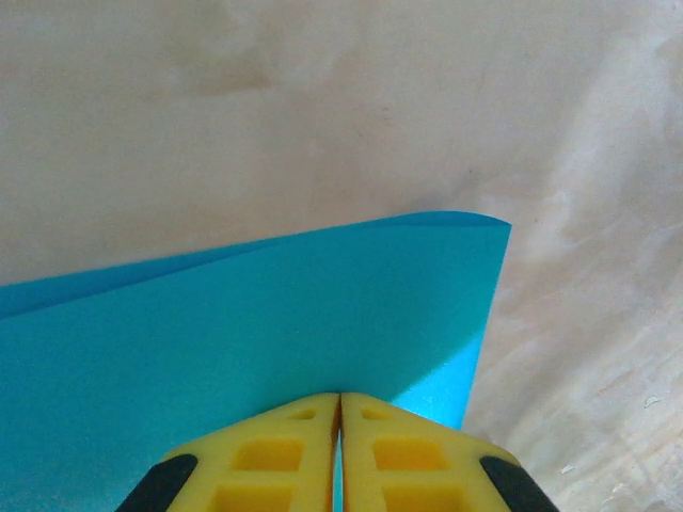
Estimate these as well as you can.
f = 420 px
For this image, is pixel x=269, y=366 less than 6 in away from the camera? yes
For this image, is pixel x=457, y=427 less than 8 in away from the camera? yes
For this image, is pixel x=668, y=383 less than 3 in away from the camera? no
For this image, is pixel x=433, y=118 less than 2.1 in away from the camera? no
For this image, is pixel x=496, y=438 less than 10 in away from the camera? yes
